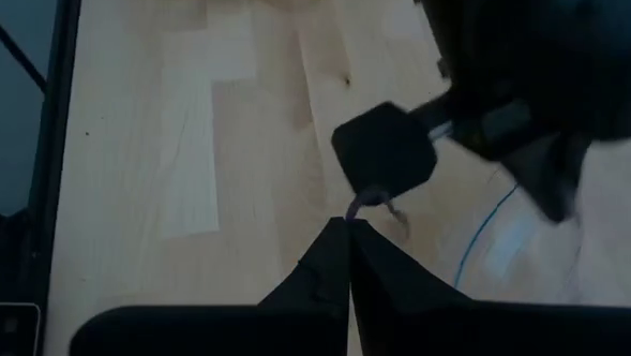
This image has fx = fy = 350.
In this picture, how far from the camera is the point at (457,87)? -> Its depth is about 16.1 centimeters.
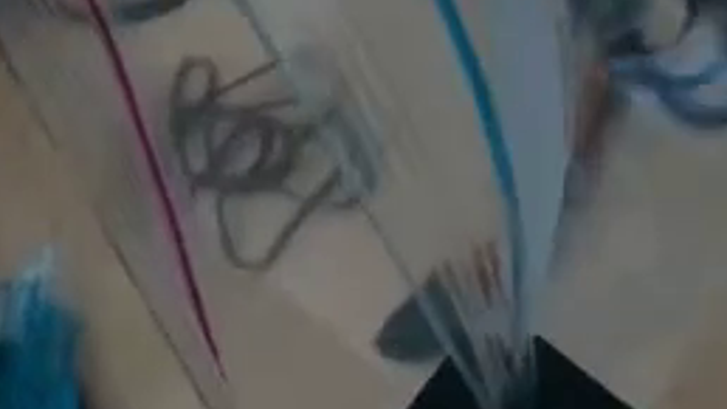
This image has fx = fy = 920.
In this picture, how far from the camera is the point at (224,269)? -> Its depth is about 34.5 centimeters.
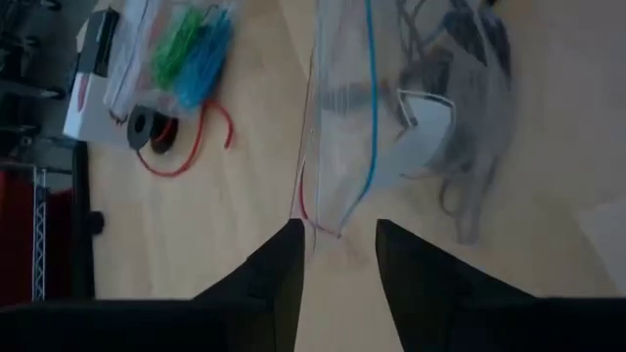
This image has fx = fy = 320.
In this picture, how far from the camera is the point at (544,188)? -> Its depth is about 18.6 centimeters.
